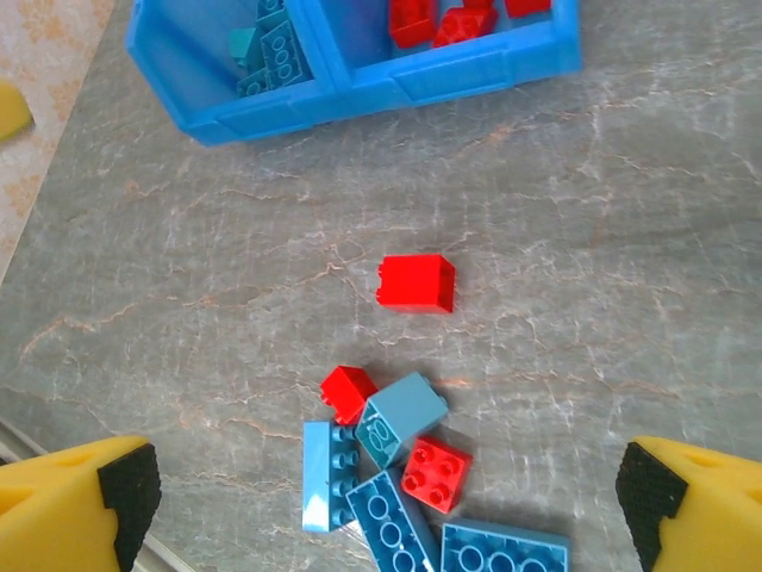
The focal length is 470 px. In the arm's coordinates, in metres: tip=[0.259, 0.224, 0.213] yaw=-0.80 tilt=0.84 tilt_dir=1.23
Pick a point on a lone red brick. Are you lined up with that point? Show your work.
Lone red brick: pixel (416, 285)
Where the gripper would land if lowered vertically: (541, 429)
Gap right in the picture ~ -0.061 m
Gap up in the picture ~ 0.085 m
Picture right, in the arm's axes = (cos(yaw), sin(yaw)) = (cos(-0.80), sin(-0.80)) = (0.697, -0.717)
Picture up, in the arm's axes = (-sin(yaw), cos(yaw)) = (0.717, 0.697)
Move = gap right * picture right + gap up * picture up = -0.061 * (0.697, -0.717) + 0.085 * (0.717, 0.697) = (0.018, 0.103) m
Goal = tip + move = (0.259, 0.224) + (0.018, 0.103) = (0.277, 0.327) m
Length of the move = sqrt(0.018**2 + 0.103**2) = 0.105 m
Lined up (within 0.02 m)? 0.105 >= 0.02, so no
